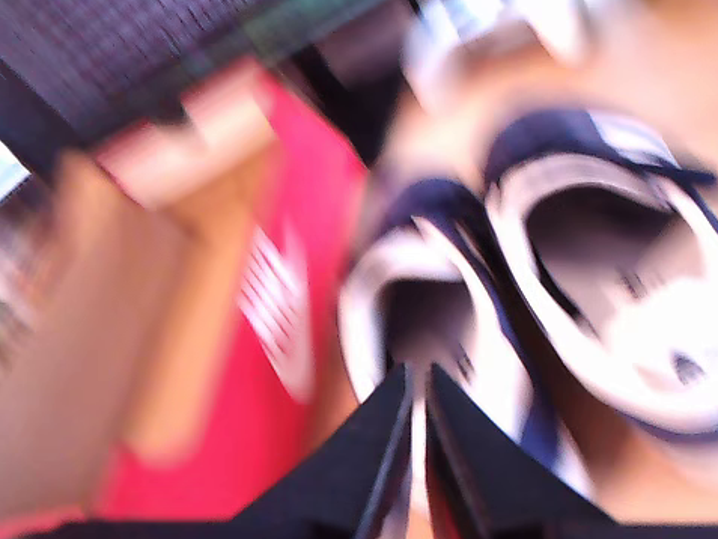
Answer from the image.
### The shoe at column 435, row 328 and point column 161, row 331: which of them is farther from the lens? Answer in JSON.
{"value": "point column 161, row 331"}

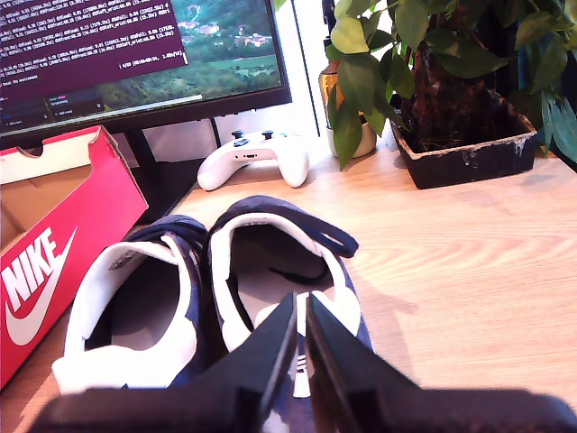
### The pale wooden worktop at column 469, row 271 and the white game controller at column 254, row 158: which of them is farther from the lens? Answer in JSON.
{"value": "white game controller"}

